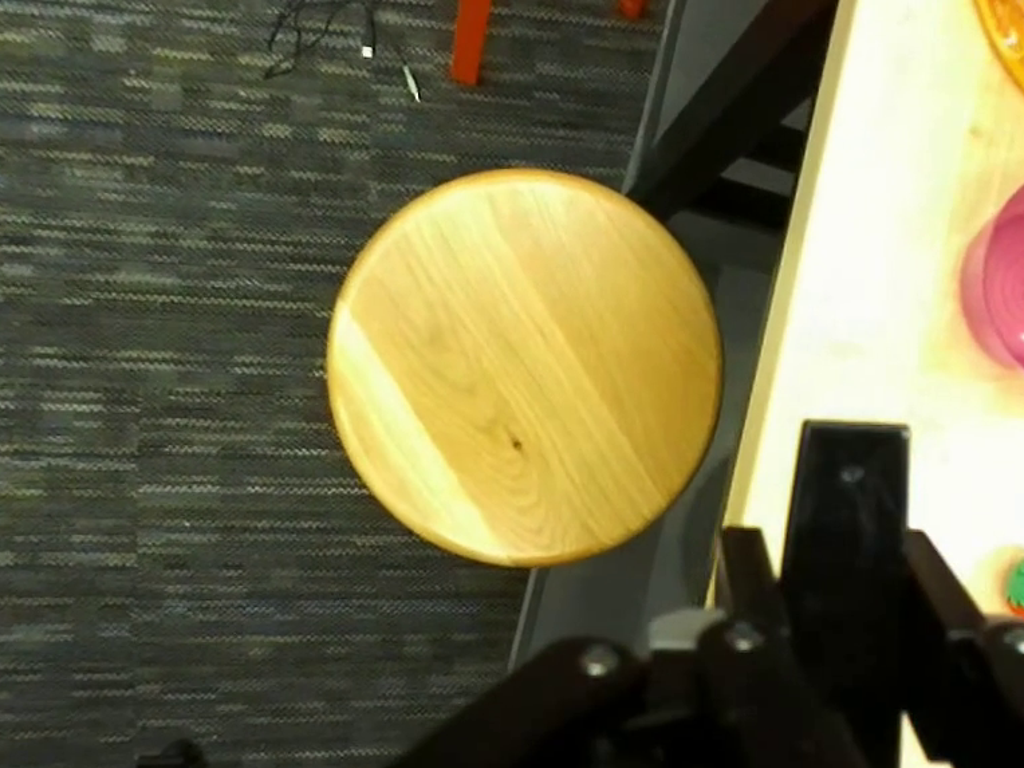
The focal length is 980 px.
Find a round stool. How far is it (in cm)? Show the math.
Location: (522, 369)
Edges: (523, 169), (523, 567)
Span in pixels = 567 − 169 = 398 px
Physical span ≈ 33.8 cm
Distance from the camera = focal length × physical span ÷ span in pixels = 980 × 33.8 ÷ 398 = 83.2 cm
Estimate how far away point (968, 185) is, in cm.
56.1
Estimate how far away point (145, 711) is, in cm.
143.2
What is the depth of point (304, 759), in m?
1.481
